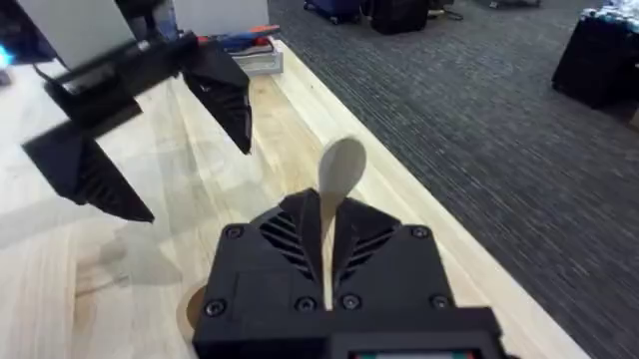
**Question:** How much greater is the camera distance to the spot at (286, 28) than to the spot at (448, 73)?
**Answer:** ~64 centimeters.

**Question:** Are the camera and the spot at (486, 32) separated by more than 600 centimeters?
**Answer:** No.

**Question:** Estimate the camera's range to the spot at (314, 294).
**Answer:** ~11 centimeters.

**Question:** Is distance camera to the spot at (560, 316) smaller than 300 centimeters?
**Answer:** Yes.

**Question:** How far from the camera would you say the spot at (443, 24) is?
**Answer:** ~394 centimeters.

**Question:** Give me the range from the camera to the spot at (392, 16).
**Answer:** ~350 centimeters.

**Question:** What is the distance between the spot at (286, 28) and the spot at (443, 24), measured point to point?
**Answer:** ~171 centimeters.

